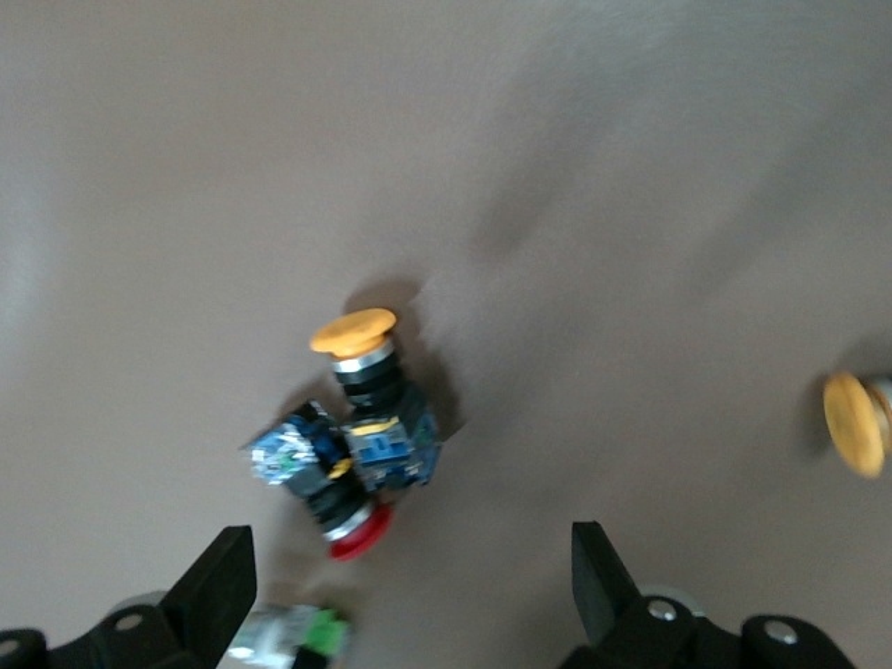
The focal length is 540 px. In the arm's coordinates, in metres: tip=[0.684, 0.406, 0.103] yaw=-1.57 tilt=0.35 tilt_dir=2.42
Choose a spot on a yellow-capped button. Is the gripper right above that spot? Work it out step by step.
Yellow-capped button: pixel (354, 335)
Spot straight below the gripper: (476, 380)
Error right in the picture ≈ -0.047 m
Error up in the picture ≈ 0.033 m
Picture right, in the arm's axes = (cos(yaw), sin(yaw)) = (cos(-1.57), sin(-1.57)) = (0.001, -1.000)
Picture up, in the arm's axes = (-sin(yaw), cos(yaw)) = (1.000, 0.001)
Move = error right × picture right + error up × picture up = -0.047 × (0.001, -1.000) + 0.033 × (1.000, 0.001) = (0.033, 0.047) m
New position = tip + move = (0.684, 0.406) + (0.033, 0.047) = (0.717, 0.453) m
Distance to move = √(0.033² + 0.047²) = 0.057 m
Lined up (within 0.02 m)? 0.057 ≥ 0.02, so no
